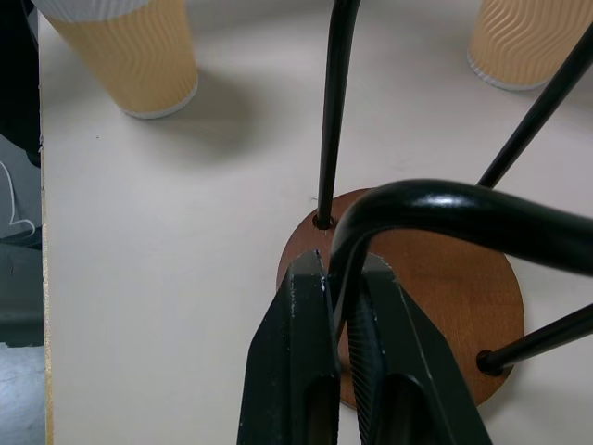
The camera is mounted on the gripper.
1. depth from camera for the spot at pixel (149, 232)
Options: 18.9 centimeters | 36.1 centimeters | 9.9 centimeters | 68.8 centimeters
18.9 centimeters
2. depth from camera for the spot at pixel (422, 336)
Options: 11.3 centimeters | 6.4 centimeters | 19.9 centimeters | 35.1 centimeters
6.4 centimeters
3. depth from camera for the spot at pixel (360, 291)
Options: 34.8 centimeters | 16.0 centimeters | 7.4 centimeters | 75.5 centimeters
7.4 centimeters
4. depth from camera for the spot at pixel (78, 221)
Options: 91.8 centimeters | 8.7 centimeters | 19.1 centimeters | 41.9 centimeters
19.1 centimeters
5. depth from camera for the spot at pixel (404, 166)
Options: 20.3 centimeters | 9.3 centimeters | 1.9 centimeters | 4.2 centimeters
20.3 centimeters
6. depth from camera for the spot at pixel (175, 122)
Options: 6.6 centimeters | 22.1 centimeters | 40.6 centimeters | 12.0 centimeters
22.1 centimeters
